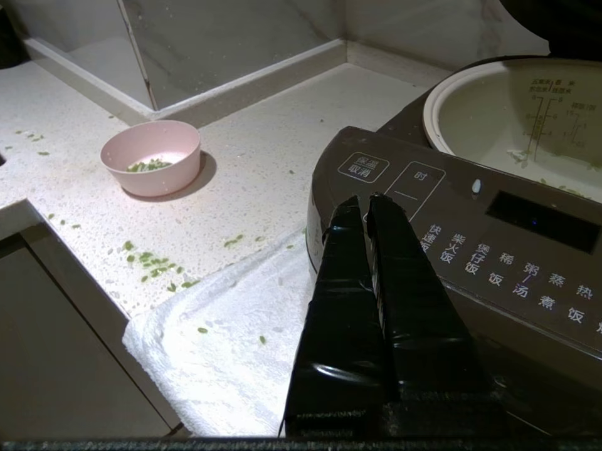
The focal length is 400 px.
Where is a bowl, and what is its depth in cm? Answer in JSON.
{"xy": [152, 156], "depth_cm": 55.1}
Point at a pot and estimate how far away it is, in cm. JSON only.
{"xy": [594, 132], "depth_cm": 38.2}
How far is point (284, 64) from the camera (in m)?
0.70
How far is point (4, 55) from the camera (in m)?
0.78
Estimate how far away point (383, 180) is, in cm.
19.7
